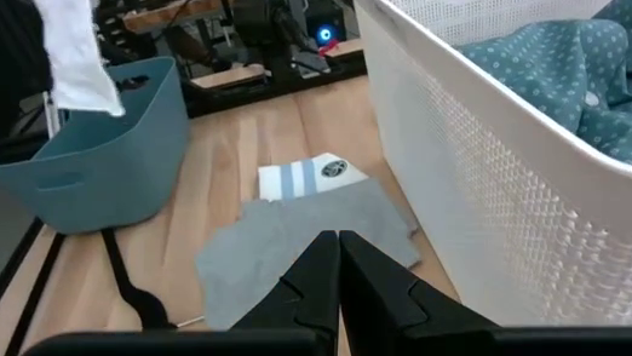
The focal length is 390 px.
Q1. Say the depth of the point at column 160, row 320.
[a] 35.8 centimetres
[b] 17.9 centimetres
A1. a

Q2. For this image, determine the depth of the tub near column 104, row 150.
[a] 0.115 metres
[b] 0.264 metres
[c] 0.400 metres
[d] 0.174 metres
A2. c

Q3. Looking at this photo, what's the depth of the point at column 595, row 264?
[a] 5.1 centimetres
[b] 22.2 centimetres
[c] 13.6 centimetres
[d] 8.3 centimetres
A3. c

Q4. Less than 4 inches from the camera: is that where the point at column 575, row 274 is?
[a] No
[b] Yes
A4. a

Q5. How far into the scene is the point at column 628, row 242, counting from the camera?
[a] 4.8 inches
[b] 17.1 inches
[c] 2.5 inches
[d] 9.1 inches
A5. a

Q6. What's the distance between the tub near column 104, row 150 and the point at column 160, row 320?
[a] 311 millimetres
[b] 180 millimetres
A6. b

